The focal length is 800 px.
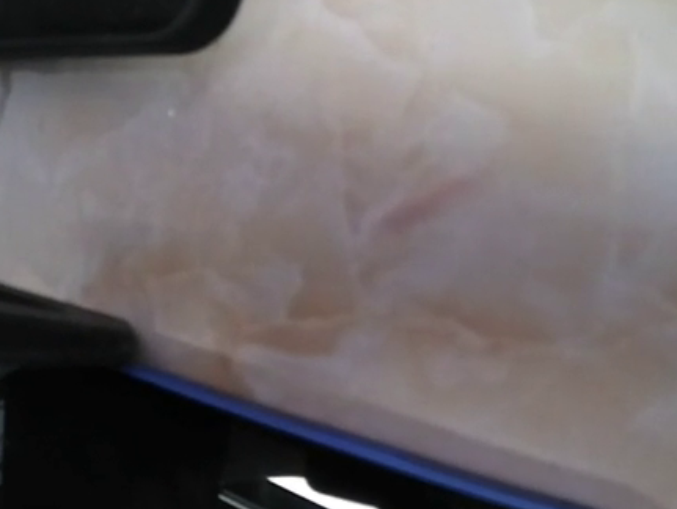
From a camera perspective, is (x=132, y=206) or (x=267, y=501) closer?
(x=267, y=501)

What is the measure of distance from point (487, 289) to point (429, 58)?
0.132 feet

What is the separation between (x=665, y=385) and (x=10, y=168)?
162 millimetres

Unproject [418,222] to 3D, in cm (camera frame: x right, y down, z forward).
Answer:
(1.3, -0.5, 13.3)

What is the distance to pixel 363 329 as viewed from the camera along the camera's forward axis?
0.138 m

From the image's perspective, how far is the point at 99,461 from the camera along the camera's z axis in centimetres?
16.7

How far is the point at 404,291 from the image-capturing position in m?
0.134

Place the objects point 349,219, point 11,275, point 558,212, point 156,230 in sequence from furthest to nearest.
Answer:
point 11,275, point 156,230, point 349,219, point 558,212

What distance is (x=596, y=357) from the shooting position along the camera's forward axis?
0.381ft

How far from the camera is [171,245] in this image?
164 mm

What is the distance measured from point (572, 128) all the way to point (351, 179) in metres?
0.040

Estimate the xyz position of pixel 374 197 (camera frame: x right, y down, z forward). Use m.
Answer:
(0.006, -0.010, 0.138)

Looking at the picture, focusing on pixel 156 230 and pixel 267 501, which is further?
pixel 156 230

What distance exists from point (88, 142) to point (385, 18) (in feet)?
0.260

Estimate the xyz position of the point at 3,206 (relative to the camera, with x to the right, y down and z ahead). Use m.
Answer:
(-0.086, -0.012, 0.197)

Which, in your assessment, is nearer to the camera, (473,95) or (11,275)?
(473,95)

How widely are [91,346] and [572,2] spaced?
10.8cm

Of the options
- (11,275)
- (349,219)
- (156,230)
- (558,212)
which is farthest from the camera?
(11,275)

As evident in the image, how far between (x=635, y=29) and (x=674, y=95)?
1.2 cm

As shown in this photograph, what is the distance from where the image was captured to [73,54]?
0.176m

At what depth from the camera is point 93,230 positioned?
0.581ft

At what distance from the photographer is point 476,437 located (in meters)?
0.126

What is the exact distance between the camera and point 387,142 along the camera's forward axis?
137 mm
